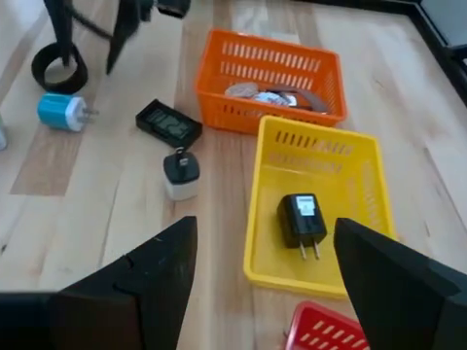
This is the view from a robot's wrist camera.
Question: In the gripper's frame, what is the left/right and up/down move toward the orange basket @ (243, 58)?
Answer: It's 0.4 cm left and 5.5 cm up.

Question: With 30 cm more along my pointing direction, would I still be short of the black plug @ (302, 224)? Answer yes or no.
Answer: No

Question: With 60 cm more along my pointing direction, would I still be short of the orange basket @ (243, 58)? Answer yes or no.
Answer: No

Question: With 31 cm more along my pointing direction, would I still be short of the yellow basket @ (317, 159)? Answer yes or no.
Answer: No

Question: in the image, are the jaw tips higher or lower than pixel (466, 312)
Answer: The jaw tips are higher in the image.

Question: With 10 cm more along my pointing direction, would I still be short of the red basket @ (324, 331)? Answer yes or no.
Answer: No

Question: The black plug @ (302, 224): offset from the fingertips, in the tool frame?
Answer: Move 4.2 cm right, 7.3 cm down and 13.4 cm forward.

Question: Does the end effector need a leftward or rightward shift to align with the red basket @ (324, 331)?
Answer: Pretty sure it's right.

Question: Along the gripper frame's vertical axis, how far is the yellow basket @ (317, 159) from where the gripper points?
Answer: It's 4.2 cm down in the gripper's frame.

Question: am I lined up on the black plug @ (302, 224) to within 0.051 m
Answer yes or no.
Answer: No

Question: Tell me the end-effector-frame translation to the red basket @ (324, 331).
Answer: In the end effector's own frame, reaching the red basket @ (324, 331) takes a move of 4.8 cm right, 11.6 cm down and 6.6 cm forward.

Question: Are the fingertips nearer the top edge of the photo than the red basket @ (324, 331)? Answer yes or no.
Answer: Yes.

